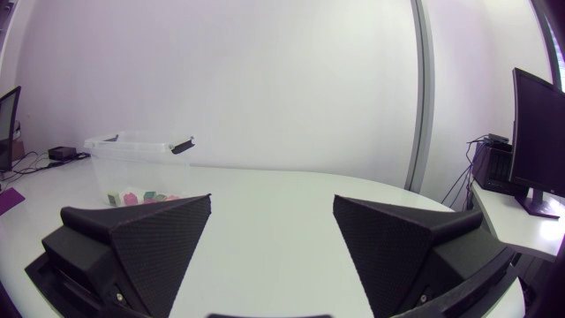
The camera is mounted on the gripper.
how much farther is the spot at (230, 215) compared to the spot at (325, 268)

approx. 16.4 cm

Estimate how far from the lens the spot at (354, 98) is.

approx. 76.8 cm

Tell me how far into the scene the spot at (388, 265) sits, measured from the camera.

approx. 5.3 cm

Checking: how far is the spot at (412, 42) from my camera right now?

approx. 70.6 cm

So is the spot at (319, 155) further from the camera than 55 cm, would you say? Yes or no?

yes

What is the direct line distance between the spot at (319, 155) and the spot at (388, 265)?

approx. 78.0 cm

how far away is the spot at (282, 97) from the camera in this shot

approx. 75.8 cm

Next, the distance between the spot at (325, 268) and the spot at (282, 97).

approx. 61.7 cm

